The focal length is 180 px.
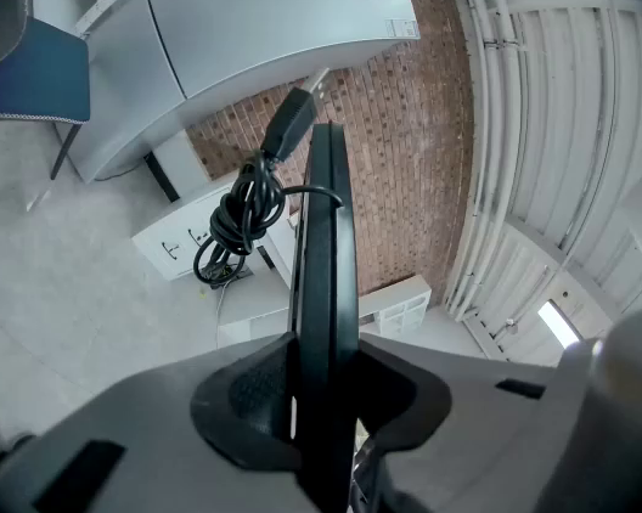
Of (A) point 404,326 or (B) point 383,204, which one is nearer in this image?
(B) point 383,204

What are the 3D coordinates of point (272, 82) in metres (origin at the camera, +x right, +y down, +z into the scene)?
(-0.234, -0.864, 0.669)

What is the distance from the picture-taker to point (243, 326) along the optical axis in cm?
146.6

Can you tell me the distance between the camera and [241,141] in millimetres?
991

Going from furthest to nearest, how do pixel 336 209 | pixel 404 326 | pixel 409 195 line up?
pixel 404 326 > pixel 409 195 > pixel 336 209

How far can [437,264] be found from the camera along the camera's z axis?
7.172 feet

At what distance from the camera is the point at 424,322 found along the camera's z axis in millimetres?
2791

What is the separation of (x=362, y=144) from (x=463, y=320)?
3.087 metres

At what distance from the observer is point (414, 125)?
3.610 feet

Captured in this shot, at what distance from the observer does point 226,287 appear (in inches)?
58.51

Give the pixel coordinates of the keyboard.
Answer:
[321, 286]

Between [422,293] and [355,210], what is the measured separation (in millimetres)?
1275

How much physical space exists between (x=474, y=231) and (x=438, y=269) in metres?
0.716

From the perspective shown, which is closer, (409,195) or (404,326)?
(409,195)

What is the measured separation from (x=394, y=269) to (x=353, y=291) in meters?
2.125

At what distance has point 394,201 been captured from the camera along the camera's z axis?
1.488m

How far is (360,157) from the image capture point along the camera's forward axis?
47.51 inches

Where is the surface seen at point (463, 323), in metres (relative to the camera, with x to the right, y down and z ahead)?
(2.347, 1.143, 2.541)
